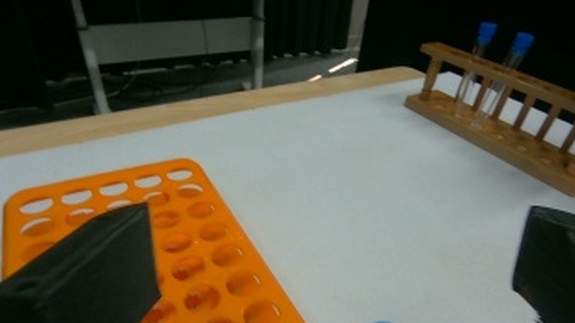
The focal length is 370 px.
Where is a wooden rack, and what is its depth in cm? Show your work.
Position in the image: (563, 167)
Edge pixels: (502, 156), (531, 77)
Size in pixels = √((531 − 502)² + (156 − 77)²) = 84 px
True size ≈ 8.9 cm
Depth = focal length × true size / size in pixels = 370 × 8.9 / 84 = 39.2 cm
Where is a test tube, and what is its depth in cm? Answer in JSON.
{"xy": [489, 28], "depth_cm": 41.1}
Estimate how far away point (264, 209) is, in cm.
32.0
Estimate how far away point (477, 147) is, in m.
0.449
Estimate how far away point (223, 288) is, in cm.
19.3
